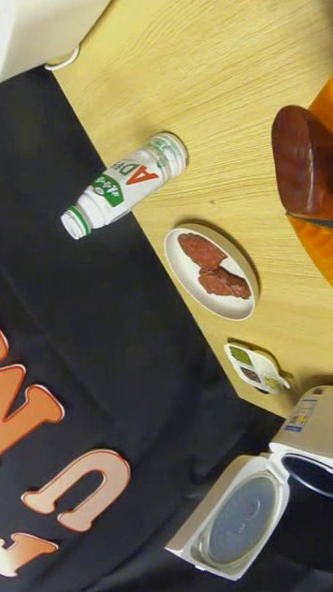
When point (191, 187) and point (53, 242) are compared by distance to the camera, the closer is point (191, 187).
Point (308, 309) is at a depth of 470 millimeters.
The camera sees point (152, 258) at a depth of 848 millimeters.
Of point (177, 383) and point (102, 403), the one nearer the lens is point (102, 403).
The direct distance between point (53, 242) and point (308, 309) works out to 551 millimeters.
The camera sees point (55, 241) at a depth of 669 millimeters.
